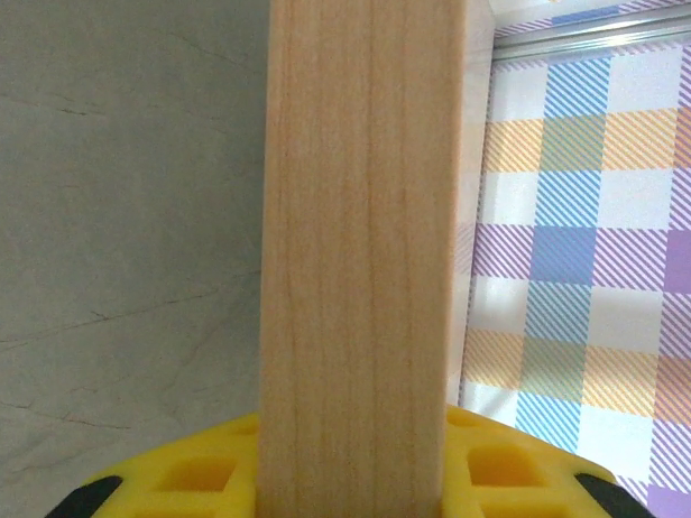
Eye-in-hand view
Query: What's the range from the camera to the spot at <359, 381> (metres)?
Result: 0.061
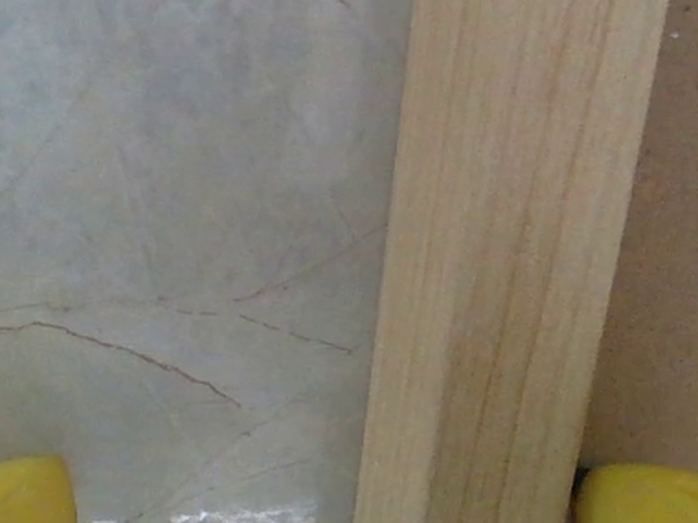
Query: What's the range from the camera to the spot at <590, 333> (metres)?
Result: 0.081
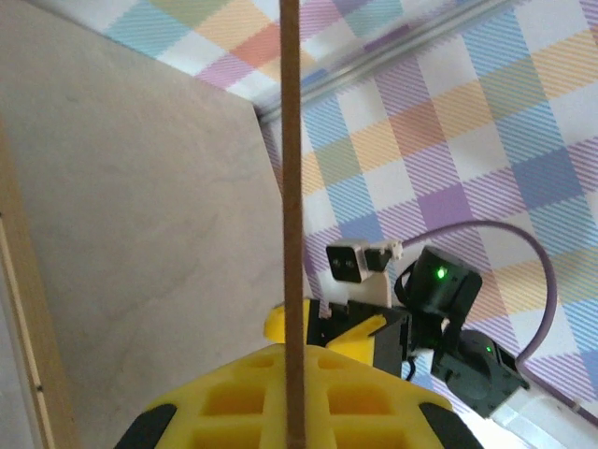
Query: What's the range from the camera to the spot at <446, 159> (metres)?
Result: 0.712
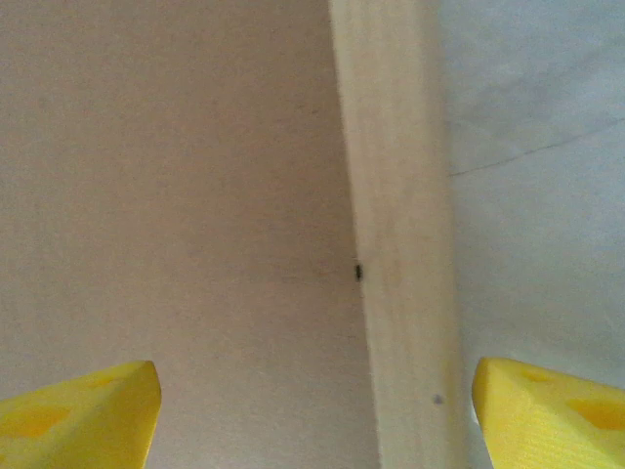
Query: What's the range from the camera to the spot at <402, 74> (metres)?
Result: 0.100
